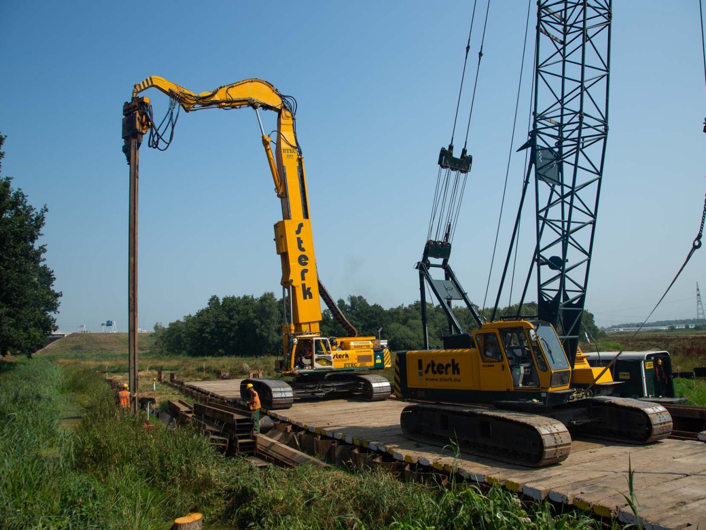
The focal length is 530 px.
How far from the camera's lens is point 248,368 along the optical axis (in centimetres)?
3377

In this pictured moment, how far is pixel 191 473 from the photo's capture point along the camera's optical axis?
7.62 m

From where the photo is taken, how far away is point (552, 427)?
23.8 feet

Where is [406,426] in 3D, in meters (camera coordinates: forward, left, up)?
(9.94, -1.01, -3.03)

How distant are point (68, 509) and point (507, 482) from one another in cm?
501

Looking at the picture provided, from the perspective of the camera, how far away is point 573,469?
7.02m

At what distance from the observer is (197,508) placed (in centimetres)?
713

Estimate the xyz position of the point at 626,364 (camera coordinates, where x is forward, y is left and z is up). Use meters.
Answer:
(14.70, -7.67, -2.79)

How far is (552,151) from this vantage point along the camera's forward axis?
52.8ft

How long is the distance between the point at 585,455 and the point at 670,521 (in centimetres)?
307

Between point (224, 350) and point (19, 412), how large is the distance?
183ft

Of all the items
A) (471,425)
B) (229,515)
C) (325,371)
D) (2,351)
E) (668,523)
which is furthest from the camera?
(2,351)

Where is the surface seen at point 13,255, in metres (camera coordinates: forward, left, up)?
(21.32, 13.48, 0.39)

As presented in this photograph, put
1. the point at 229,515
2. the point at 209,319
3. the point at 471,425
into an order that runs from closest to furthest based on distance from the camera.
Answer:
the point at 229,515, the point at 471,425, the point at 209,319

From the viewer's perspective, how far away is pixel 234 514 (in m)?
6.89

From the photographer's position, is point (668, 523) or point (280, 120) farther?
point (280, 120)

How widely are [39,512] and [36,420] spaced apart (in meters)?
6.62

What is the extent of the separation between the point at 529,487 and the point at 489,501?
1045 mm

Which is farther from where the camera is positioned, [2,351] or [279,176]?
[2,351]

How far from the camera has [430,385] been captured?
33.8ft

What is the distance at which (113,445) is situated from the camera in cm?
803

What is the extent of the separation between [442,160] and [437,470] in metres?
13.2

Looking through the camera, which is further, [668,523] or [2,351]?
[2,351]
